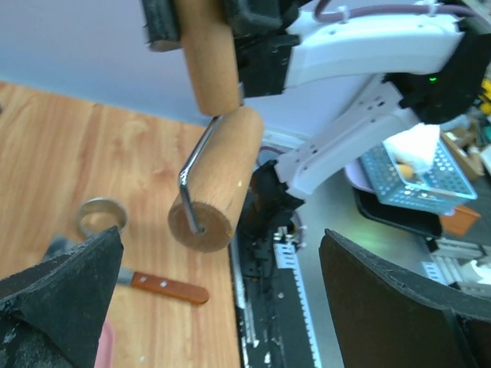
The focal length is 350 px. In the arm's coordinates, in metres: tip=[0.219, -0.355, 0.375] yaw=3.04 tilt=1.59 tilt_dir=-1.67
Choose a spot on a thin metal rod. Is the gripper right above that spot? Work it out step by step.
Thin metal rod: at (196, 228)
Where the gripper would land: (220, 234)
Error right in the image ≈ -0.011 m
Error up in the image ≈ -0.002 m
Image right, in the arm's axes = (cos(yaw), sin(yaw)) = (cos(3.04), sin(3.04)) = (-0.995, 0.101)
Image up, in the arm's axes = (-sin(yaw), cos(yaw)) = (-0.101, -0.995)
Move = error right · image right + error up · image up = -0.011 · (-0.995, 0.101) + (-0.002) · (-0.101, -0.995) = (0.011, 0.001) m
Target = tip + move = (0.219, -0.355) + (0.011, 0.001) = (0.230, -0.354) m
Length of the move = √(0.011² + 0.001²) = 0.011 m
Lined up (within 0.02 m)? 0.011 < 0.02, so yes
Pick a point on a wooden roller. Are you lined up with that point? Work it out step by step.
Wooden roller: at (220, 174)
Where the gripper would land: (220, 234)
Error right in the image ≈ -0.005 m
Error up in the image ≈ 0.020 m
Image right, in the arm's axes = (cos(yaw), sin(yaw)) = (cos(3.04), sin(3.04)) = (-0.995, 0.101)
Image up, in the arm's axes = (-sin(yaw), cos(yaw)) = (-0.101, -0.995)
Move = error right · image right + error up · image up = -0.005 · (-0.995, 0.101) + 0.020 · (-0.101, -0.995) = (0.003, -0.020) m
Target = tip + move = (0.219, -0.355) + (0.003, -0.020) = (0.222, -0.375) m
Length of the move = √(0.003² + (-0.020)²) = 0.02022 m
Lined up (within 0.02 m)? 0.02022 ≥ 0.02, so no
